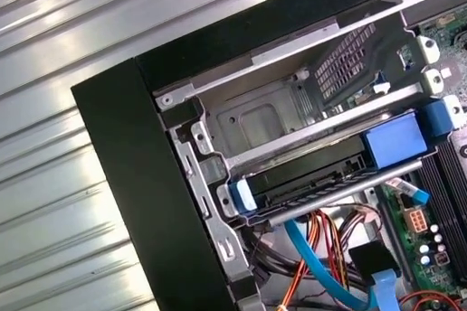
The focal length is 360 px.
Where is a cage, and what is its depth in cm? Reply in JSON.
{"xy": [265, 125], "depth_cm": 33.7}
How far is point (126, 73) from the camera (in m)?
0.172
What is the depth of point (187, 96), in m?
0.176
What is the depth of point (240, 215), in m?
0.190
